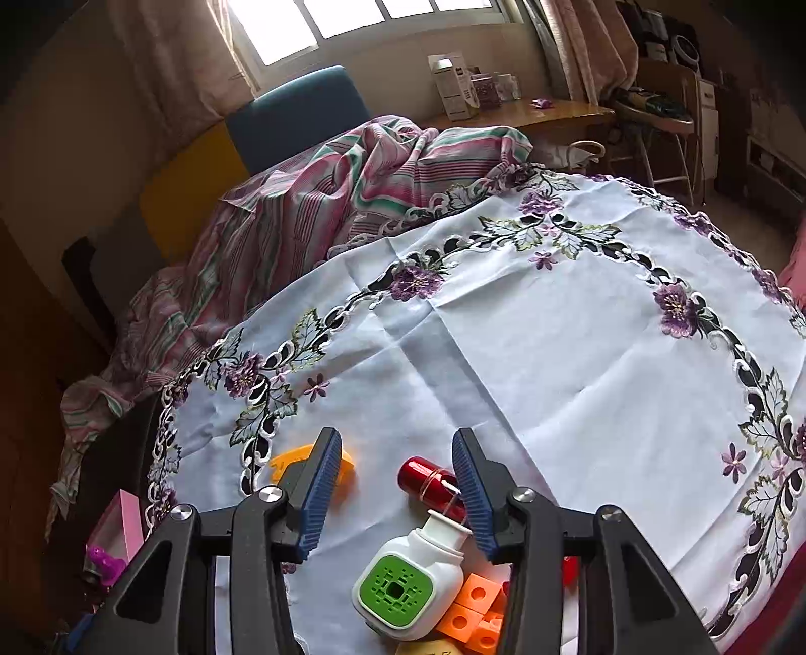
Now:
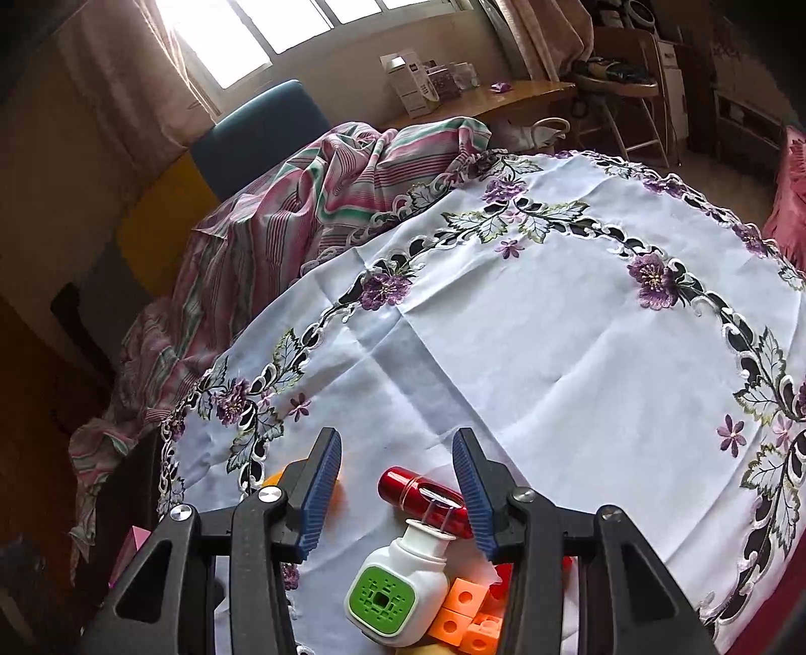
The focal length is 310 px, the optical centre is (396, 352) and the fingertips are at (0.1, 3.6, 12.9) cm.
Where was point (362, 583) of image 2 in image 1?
[376, 572]
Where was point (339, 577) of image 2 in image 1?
[344, 565]
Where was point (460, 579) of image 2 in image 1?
[474, 574]
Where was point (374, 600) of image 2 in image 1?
[387, 591]
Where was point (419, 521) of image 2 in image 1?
[441, 512]
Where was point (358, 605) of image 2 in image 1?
[369, 595]
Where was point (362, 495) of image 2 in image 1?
[378, 483]
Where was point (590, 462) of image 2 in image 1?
[607, 474]
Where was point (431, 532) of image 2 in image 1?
[454, 524]
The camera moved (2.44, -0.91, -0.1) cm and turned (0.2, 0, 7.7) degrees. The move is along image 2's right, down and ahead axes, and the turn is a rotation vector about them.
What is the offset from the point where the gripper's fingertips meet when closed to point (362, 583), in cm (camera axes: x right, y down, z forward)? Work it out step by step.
In image 1: (376, 572)
Lens distortion: too large to triangulate
Depth by eye ≈ 13.7 cm
Right of the camera ≈ -1.9 cm
Down from the camera ≈ 12.9 cm
From the fingertips = (right, down, depth) - fingertips = (-1.9, 12.9, 13.7) - (0.1, 3.6, 12.9) = (-2.0, 9.3, 0.8) cm
Would the fingertips close on that exact spot? no
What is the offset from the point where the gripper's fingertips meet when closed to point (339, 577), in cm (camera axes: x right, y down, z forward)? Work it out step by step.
In image 1: (344, 565)
Lens distortion: too large to triangulate
Depth by eye ≈ 18.2 cm
Right of the camera ≈ -4.2 cm
Down from the camera ≈ 16.6 cm
From the fingertips = (right, down, depth) - fingertips = (-4.2, 16.6, 18.2) - (0.1, 3.6, 12.9) = (-4.3, 13.0, 5.3) cm
Would the fingertips close on that exact spot? no
